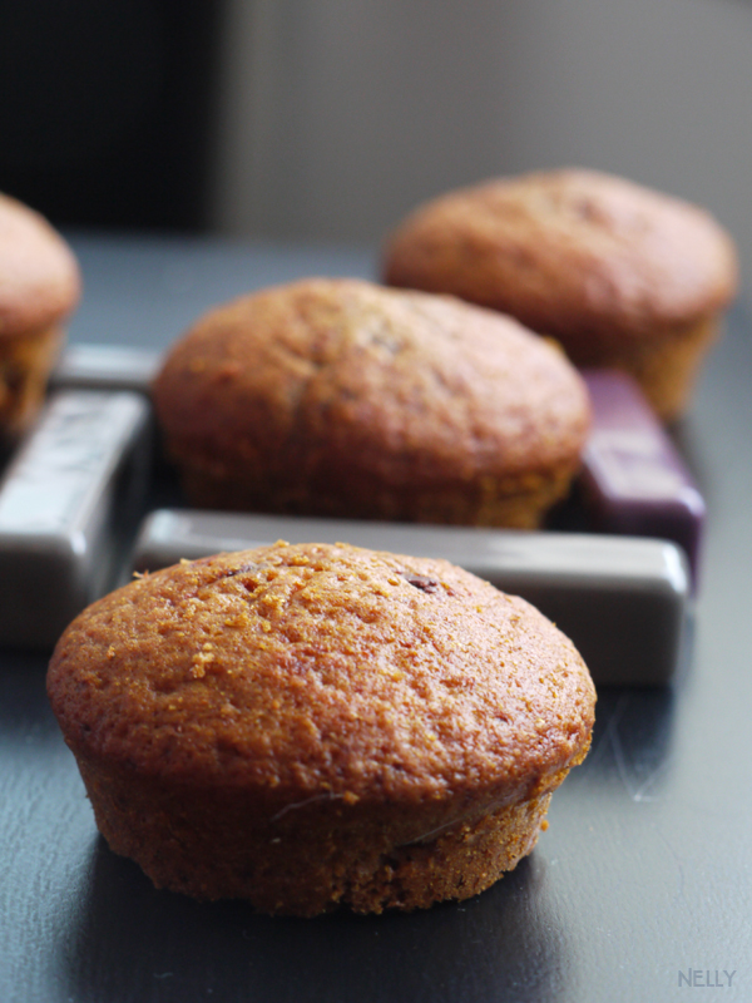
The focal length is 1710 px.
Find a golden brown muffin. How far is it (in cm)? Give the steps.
Pixel: (318, 727)
Opposite edges: (55, 712), (589, 739)
Size in pixels = sqrt((589 - 55)^2 + (739 - 712)^2) = 535 px
Physical size: about 7.0 cm
Depth = focal length * physical size / size in pixels = 1710 * 7.0 / 535 = 22.4 cm
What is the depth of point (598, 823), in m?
0.247
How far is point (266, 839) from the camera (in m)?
0.219
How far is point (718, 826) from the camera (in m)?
0.248
